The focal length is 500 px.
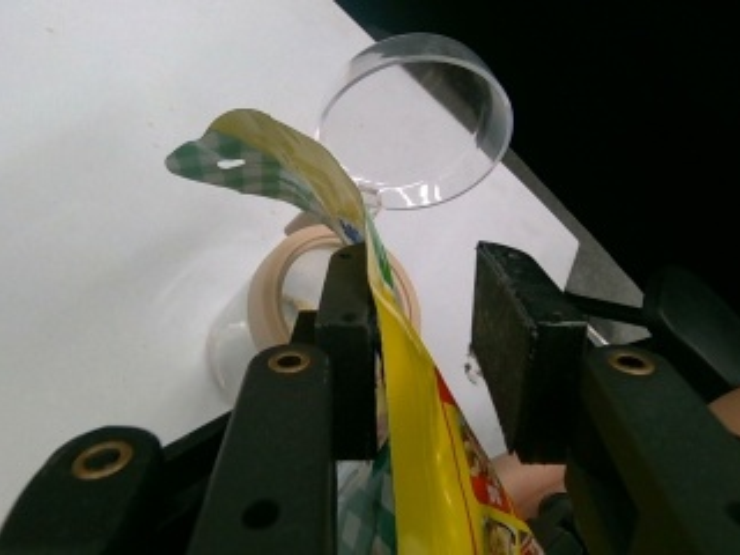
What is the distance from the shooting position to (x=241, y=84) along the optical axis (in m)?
0.354

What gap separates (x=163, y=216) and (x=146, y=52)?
0.119 meters

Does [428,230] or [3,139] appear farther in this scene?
[428,230]

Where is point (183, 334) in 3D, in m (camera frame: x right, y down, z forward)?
(-0.101, 0.031, 0.273)

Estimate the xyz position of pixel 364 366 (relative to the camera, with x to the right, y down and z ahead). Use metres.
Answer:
(-0.001, 0.014, 0.081)

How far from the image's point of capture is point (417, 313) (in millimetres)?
242

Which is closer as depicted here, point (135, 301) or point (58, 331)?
point (58, 331)

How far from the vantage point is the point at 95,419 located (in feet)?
0.783

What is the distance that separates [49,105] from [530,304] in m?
0.303

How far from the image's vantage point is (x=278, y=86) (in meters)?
0.370

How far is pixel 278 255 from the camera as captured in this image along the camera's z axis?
0.216 m

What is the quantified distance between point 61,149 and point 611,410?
30.4 cm

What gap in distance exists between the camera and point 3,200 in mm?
252

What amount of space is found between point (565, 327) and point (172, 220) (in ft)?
0.865

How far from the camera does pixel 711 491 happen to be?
52mm

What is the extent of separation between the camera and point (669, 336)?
1.312 feet

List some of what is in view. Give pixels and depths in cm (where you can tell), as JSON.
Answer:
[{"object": "beige tape roll", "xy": [274, 287], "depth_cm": 21.0}, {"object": "clear round dish", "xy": [419, 114]}]

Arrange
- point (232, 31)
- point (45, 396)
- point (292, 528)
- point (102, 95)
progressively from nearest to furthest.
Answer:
point (292, 528) → point (45, 396) → point (102, 95) → point (232, 31)
